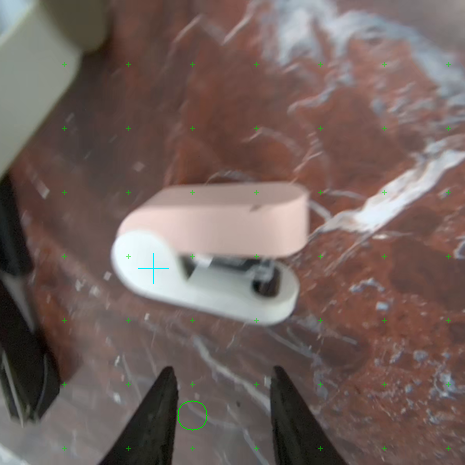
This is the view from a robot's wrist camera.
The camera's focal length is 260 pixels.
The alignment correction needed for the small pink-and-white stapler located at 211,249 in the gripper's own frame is 0.3 centimeters left and 4.5 centimeters up.
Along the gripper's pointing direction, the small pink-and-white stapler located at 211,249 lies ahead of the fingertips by 1.1 centimeters.
